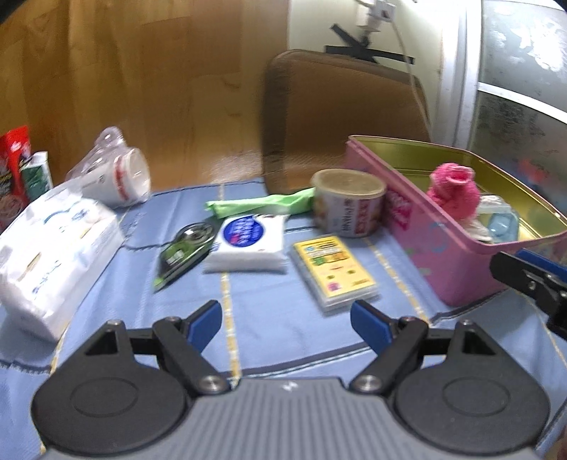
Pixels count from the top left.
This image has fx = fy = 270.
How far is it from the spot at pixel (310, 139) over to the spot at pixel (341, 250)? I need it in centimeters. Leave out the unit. 28.4
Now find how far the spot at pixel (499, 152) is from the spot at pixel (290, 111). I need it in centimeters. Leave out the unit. 48.6
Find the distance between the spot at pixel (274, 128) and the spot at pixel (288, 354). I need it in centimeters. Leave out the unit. 39.3
